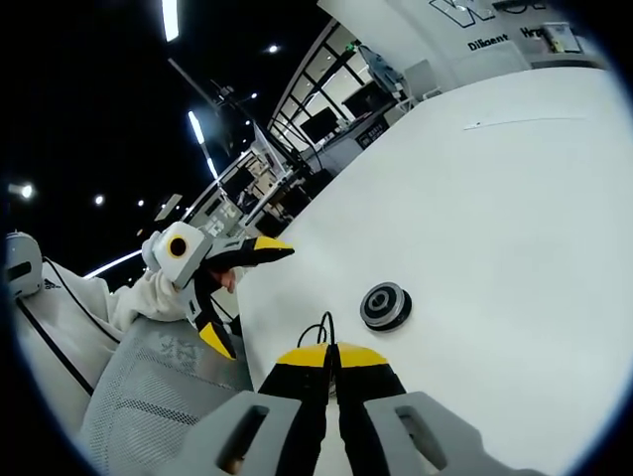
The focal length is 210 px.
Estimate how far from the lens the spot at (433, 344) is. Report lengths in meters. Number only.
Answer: 0.119
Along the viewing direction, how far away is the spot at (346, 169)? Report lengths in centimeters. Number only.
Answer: 69.0
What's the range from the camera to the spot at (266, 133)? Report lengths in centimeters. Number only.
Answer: 72.2
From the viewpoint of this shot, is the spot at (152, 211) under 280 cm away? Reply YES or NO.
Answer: NO
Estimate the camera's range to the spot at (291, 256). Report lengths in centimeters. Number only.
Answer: 44.7
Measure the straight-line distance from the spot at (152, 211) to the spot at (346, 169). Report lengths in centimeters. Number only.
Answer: 492.9
